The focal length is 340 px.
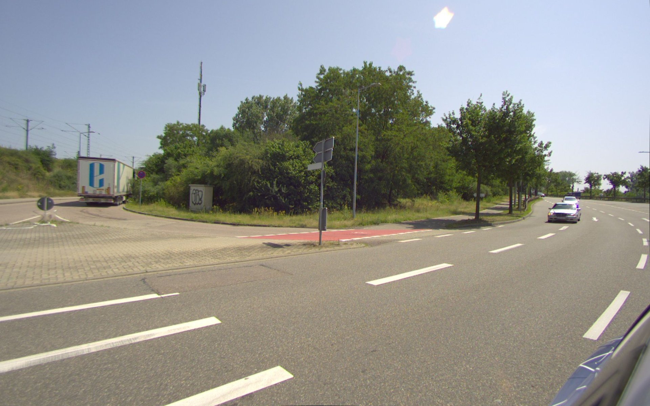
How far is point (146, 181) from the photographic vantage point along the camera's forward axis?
32.1 metres

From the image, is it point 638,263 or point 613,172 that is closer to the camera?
point 638,263

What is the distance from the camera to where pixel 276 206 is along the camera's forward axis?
24.3 meters

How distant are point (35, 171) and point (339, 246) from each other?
49070 millimetres

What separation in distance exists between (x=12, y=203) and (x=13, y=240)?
21.1 meters

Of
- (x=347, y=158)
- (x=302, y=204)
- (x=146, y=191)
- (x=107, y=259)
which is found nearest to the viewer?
(x=107, y=259)

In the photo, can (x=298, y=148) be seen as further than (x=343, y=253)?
Yes

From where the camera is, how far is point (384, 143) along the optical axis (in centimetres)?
3004

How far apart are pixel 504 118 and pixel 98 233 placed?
22369 mm

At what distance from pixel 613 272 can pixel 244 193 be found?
2155cm

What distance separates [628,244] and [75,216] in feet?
86.9

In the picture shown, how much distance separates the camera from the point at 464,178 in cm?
5046

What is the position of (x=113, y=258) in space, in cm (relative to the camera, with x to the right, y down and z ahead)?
(-492, 137, 797)

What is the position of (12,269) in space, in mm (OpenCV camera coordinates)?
(-6200, 1356, 6754)

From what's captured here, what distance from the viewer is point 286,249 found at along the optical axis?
32.8 ft

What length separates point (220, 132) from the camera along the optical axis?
3506 centimetres

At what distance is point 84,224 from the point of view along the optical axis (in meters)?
15.9

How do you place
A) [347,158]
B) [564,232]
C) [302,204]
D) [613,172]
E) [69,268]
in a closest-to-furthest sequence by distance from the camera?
[69,268] < [564,232] < [302,204] < [347,158] < [613,172]

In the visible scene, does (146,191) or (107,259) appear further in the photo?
(146,191)

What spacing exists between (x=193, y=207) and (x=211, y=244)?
17051 mm

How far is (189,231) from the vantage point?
47.2 feet

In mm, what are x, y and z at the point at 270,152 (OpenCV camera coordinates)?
(-3640, -3278, 24336)

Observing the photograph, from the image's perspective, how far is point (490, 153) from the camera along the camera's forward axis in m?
21.3
